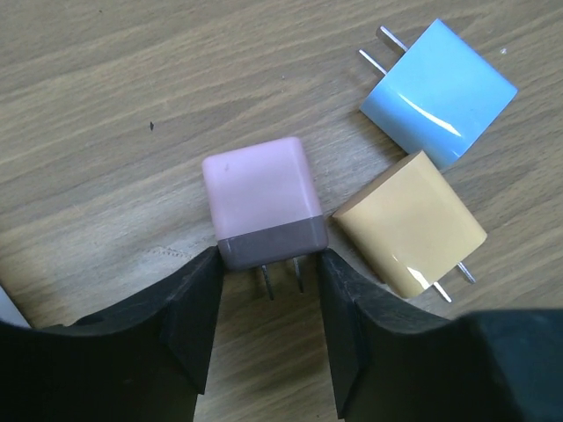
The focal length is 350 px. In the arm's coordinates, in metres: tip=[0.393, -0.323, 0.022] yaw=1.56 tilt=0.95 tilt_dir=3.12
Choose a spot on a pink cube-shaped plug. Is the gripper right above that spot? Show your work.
Pink cube-shaped plug: at (266, 214)
Going straight down, the gripper lands at: (270, 253)
Error right in the image ≈ -0.001 m
Error up in the image ≈ 0.016 m
Image right, in the arm's axes = (cos(yaw), sin(yaw)) = (cos(1.56), sin(1.56)) = (0.011, 1.000)
Image up, in the arm's axes = (-sin(yaw), cos(yaw)) = (-1.000, 0.011)
Move = error right × image right + error up × image up = -0.001 × (0.011, 1.000) + 0.016 × (-1.000, 0.011) = (-0.016, -0.001) m
New position = tip + move = (0.393, -0.323) + (-0.016, -0.001) = (0.377, -0.324) m
Distance to move = √((-0.016)² + (-0.001)²) = 0.016 m
Lined up (within 0.02 m)? 0.016 < 0.02, so yes
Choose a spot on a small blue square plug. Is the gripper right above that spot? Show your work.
Small blue square plug: at (438, 98)
Going straight down, the gripper lands at: (270, 253)
Error right in the image ≈ 0.062 m
Error up in the image ≈ 0.058 m
Image right, in the arm's axes = (cos(yaw), sin(yaw)) = (cos(1.56), sin(1.56)) = (0.011, 1.000)
Image up, in the arm's axes = (-sin(yaw), cos(yaw)) = (-1.000, 0.011)
Move = error right × image right + error up × image up = 0.062 × (0.011, 1.000) + 0.058 × (-1.000, 0.011) = (-0.057, 0.063) m
New position = tip + move = (0.393, -0.323) + (-0.057, 0.063) = (0.336, -0.260) m
Distance to move = √((-0.057)² + 0.063²) = 0.085 m
Lined up (within 0.02 m)? 0.085 ≥ 0.02, so no
